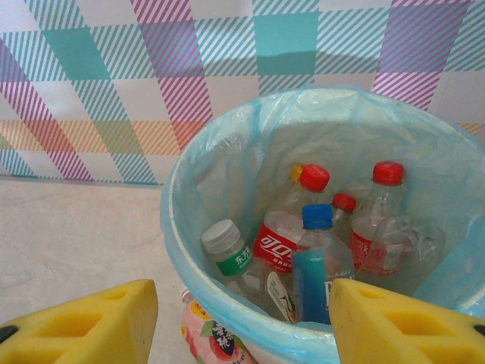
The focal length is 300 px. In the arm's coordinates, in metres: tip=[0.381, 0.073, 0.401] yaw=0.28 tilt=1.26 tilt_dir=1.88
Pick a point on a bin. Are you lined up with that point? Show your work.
Bin: at (170, 227)
Where the gripper would land if lowered vertically: below the picture
Error right in the picture ≈ -0.064 m
Error up in the picture ≈ 0.096 m
Picture right, in the arm's axes = (cos(yaw), sin(yaw)) = (cos(0.28), sin(0.28)) = (0.961, 0.276)
Picture up, in the arm's axes = (-sin(yaw), cos(yaw)) = (-0.276, 0.961)
Move = error right · picture right + error up · picture up = -0.064 · (0.961, 0.276) + 0.096 · (-0.276, 0.961) = (-0.088, 0.075) m
Target = tip + move = (0.381, 0.073) + (-0.088, 0.075) = (0.293, 0.148) m
Length of the move = √((-0.088)² + 0.075²) = 0.116 m
Lined up (within 0.02 m)? 0.116 ≥ 0.02, so no
